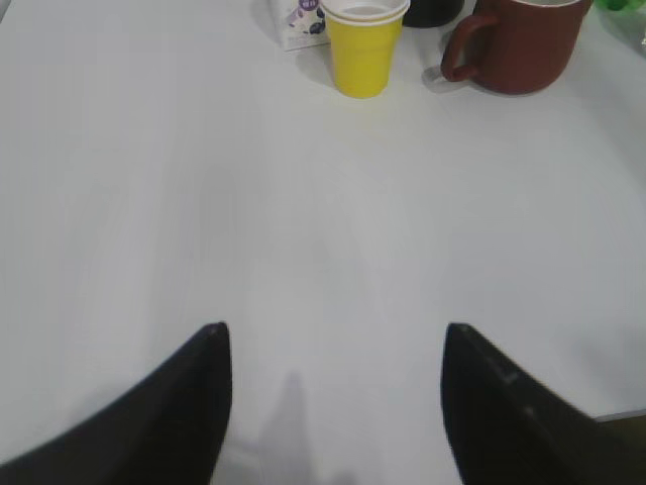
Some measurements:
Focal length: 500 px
How far does the cup at (x=517, y=42) sit from the gripper fingertips? Round it. -> ~36 centimeters.
